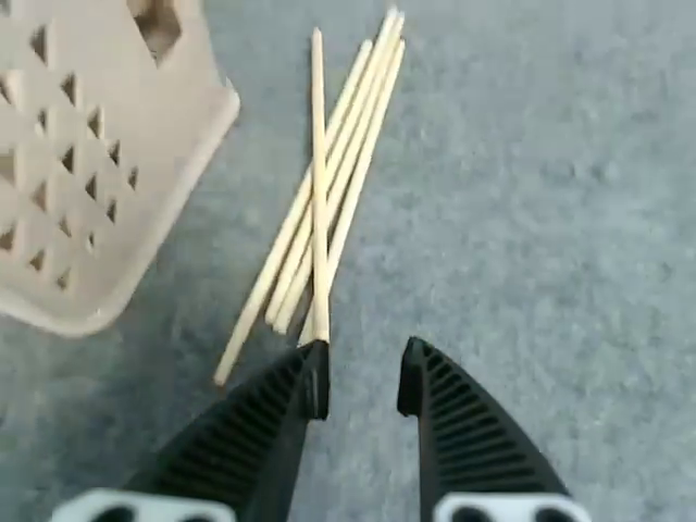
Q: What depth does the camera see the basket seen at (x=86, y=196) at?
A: That's 6.7 inches.
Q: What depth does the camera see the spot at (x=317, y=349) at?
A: That's 4.8 inches.
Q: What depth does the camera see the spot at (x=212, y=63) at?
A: That's 8.6 inches.
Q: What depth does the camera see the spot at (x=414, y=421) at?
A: That's 7.1 inches.
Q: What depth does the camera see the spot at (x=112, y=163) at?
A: That's 7.0 inches.
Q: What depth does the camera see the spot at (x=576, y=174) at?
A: That's 9.1 inches.
